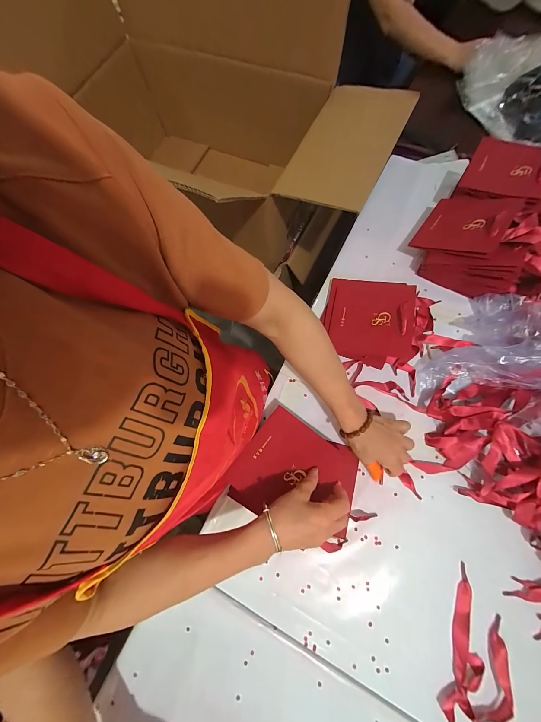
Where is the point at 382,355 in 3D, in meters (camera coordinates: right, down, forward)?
(0.193, -0.008, 0.450)

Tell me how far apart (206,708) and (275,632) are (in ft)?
0.411

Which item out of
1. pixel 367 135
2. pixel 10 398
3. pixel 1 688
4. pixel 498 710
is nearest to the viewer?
pixel 10 398

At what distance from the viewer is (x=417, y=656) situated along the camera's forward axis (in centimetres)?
36.3

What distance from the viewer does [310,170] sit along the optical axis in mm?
754

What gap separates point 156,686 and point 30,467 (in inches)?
18.28

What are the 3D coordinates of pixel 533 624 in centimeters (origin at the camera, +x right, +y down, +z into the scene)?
(37.3, 37.5, 36.3)

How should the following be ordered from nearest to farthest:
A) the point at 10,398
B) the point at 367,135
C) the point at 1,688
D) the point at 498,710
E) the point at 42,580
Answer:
the point at 10,398 < the point at 42,580 < the point at 1,688 < the point at 498,710 < the point at 367,135

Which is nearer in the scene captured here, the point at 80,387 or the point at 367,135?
the point at 80,387

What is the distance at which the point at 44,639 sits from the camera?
20.7 cm

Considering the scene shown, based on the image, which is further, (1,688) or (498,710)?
(498,710)

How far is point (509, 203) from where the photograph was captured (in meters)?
0.471

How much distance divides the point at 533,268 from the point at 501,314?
0.084 metres

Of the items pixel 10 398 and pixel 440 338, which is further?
pixel 440 338

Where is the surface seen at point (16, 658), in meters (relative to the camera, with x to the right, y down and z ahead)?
(-0.187, 0.219, 0.188)

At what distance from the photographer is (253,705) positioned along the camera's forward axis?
349mm

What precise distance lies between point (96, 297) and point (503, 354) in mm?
551

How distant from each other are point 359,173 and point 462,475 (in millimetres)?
740

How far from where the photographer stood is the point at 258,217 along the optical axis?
553 millimetres

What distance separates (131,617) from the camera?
0.862ft

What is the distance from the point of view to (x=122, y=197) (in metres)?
0.147

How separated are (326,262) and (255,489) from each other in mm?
765

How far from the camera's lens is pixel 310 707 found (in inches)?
13.70
